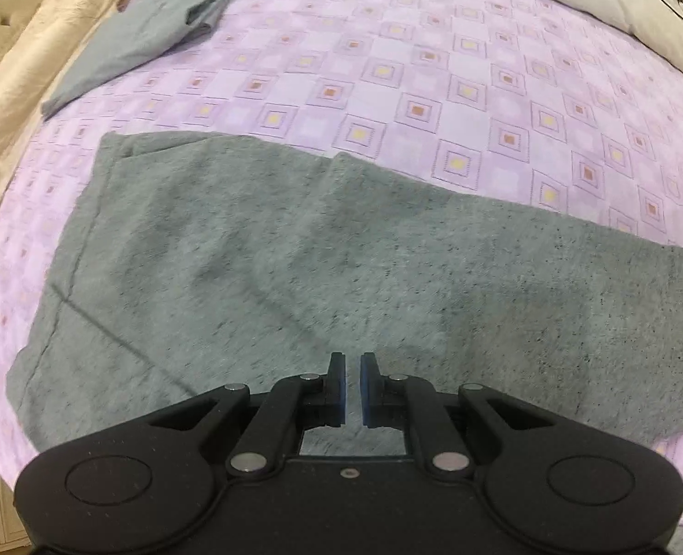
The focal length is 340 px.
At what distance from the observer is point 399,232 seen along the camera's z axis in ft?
0.73

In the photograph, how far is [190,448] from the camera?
61mm

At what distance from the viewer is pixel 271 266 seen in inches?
8.58

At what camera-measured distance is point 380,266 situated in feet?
0.71

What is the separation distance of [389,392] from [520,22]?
48.4 cm

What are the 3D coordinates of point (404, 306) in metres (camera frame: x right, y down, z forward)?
(0.038, 0.018, 0.206)

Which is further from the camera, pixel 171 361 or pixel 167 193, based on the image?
pixel 167 193

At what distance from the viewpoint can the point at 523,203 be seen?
0.776ft

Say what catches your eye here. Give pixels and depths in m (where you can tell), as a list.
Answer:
- grey pants (302,266): 0.217 m
- beige pillow (22,78)
- lilac bedsheet (463,87): 0.277 m

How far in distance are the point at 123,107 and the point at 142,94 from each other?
1.10 inches

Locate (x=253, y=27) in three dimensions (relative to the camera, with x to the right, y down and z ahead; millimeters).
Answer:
(-116, -322, 342)

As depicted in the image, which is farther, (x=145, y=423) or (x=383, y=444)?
(x=383, y=444)

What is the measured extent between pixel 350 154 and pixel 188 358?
0.18m

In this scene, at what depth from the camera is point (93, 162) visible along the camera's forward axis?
0.974 feet

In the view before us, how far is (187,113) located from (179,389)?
0.888 feet

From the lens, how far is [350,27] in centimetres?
32.1

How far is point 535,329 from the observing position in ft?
0.64

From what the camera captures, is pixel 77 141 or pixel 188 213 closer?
pixel 188 213
